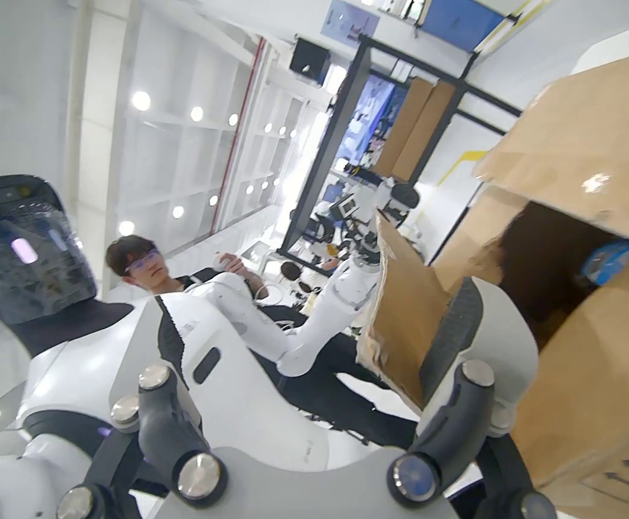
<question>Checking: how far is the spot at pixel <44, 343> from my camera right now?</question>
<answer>0.385 m</answer>
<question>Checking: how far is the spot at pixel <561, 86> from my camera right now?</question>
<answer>0.259 m</answer>
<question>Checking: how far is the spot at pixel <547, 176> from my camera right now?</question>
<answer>0.207 m</answer>
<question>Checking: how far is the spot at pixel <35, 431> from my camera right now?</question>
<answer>0.304 m</answer>
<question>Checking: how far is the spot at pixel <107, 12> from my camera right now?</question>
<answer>3.138 m</answer>
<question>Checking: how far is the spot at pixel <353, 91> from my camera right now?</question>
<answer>1.011 m</answer>
